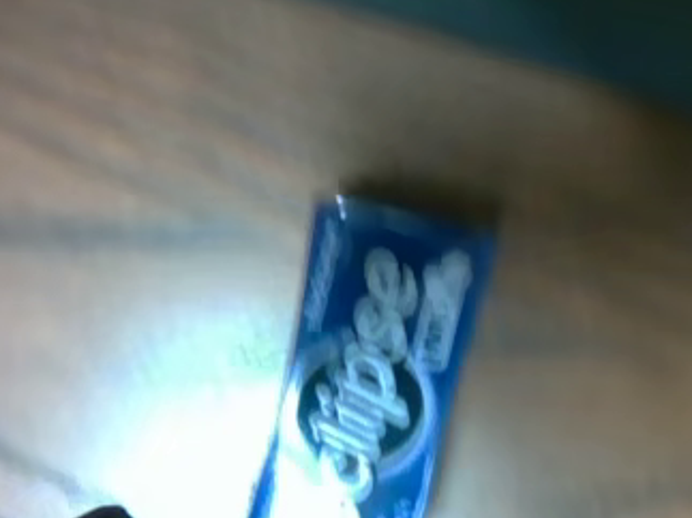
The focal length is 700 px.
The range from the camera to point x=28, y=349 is 17.9 cm.
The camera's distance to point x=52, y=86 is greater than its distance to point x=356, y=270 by 3.2 cm.
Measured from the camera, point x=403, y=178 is 16.5 cm away.
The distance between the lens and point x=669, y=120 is 15.6 cm.
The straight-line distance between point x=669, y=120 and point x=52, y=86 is 14.4 cm.
